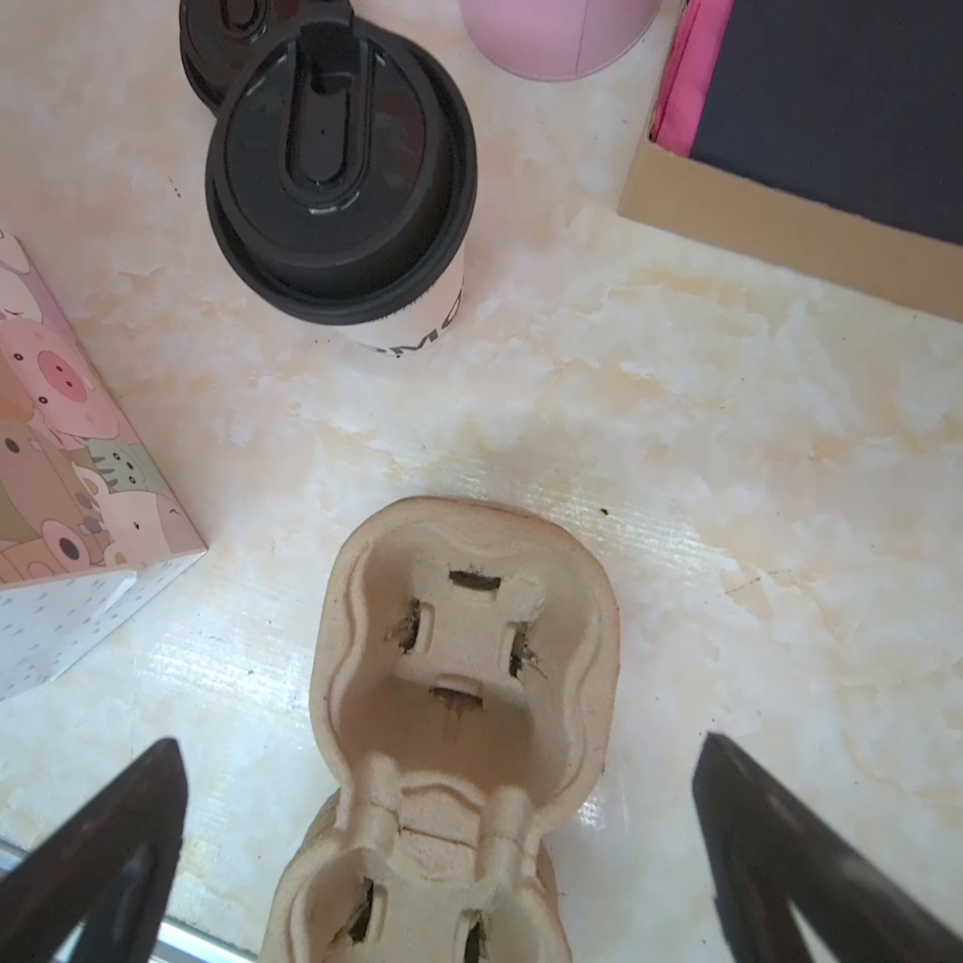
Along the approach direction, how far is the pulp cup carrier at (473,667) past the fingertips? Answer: Around 10.5 cm to go.
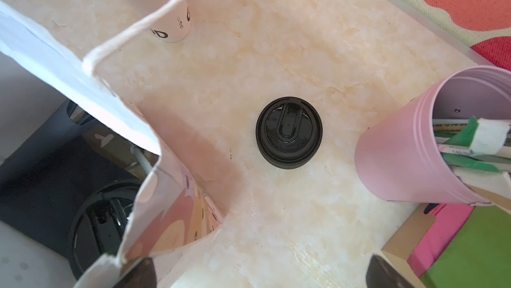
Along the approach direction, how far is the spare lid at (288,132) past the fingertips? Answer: Around 21.0 cm to go.
